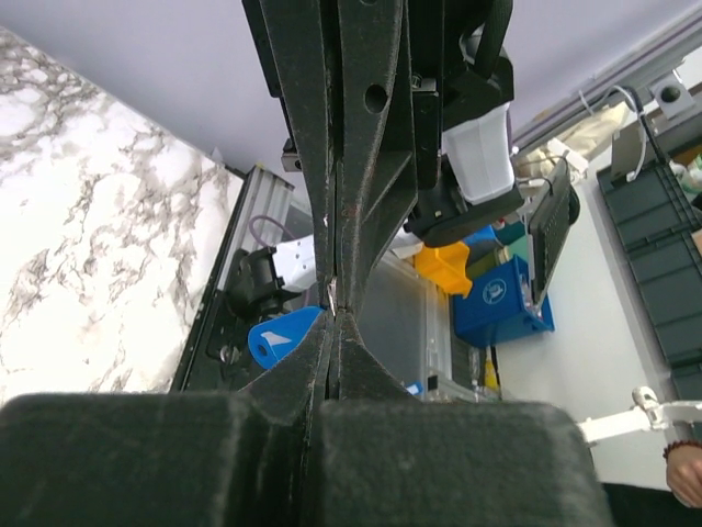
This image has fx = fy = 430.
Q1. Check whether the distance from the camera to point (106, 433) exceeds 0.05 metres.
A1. no

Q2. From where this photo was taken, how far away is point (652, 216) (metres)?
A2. 2.25 metres

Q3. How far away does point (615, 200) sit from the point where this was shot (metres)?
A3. 2.46 metres

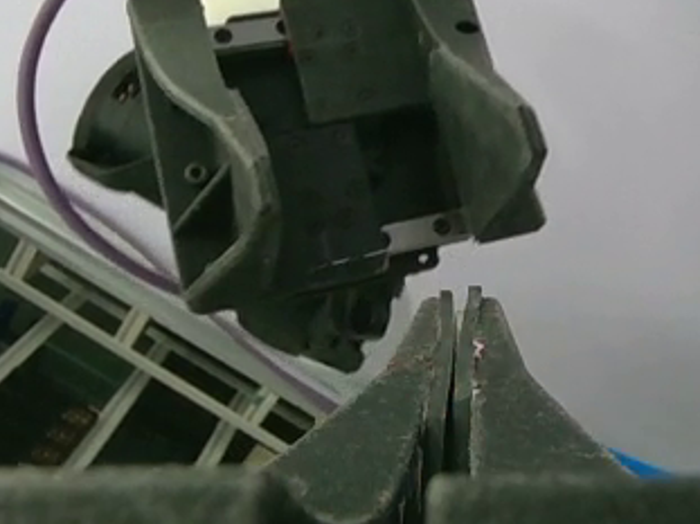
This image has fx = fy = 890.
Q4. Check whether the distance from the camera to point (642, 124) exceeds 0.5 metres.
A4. yes

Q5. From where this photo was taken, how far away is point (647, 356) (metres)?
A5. 0.83 metres

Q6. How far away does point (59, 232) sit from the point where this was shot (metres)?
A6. 0.86 metres

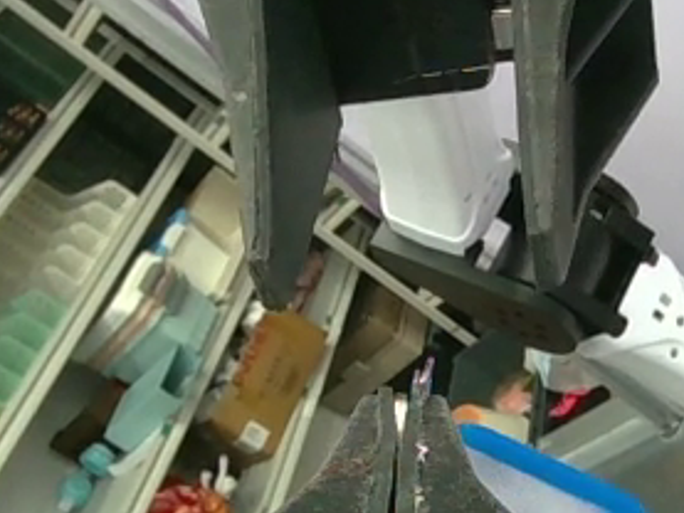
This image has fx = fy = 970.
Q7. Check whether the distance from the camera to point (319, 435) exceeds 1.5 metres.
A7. yes

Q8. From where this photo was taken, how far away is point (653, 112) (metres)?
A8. 0.78 metres

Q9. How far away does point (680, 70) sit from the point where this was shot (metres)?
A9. 0.75 metres

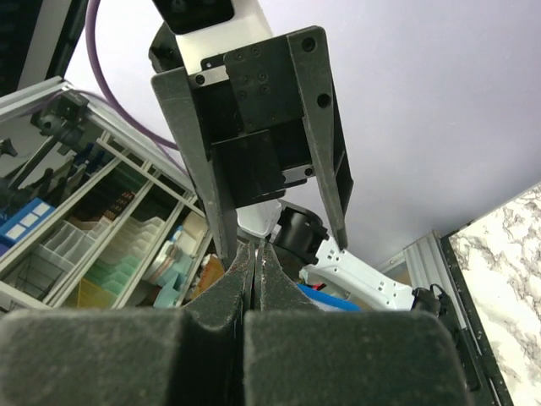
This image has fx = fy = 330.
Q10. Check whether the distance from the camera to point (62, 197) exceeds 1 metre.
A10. yes

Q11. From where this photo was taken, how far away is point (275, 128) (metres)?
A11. 0.21 metres

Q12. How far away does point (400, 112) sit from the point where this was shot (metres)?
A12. 0.69 metres

